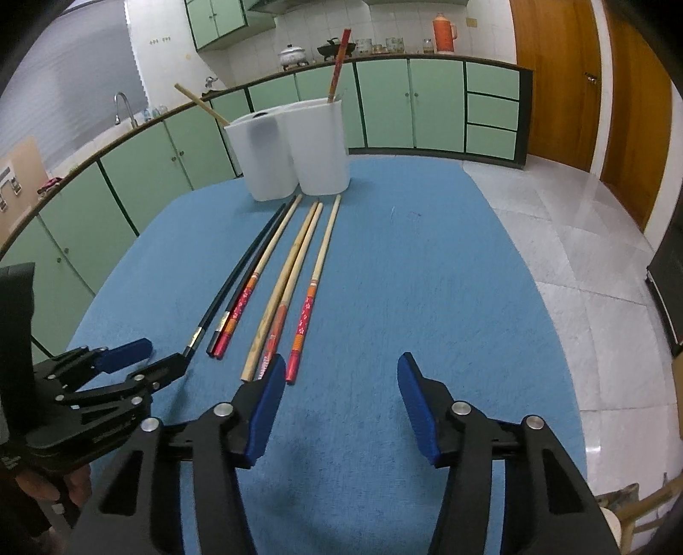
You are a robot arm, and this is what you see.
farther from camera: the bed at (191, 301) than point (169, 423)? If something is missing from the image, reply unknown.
unknown
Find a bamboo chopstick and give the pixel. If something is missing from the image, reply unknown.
(200, 104)
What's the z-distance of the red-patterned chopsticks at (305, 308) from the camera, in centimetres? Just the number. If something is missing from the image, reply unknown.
19.7
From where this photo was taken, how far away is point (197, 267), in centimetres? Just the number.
26.9
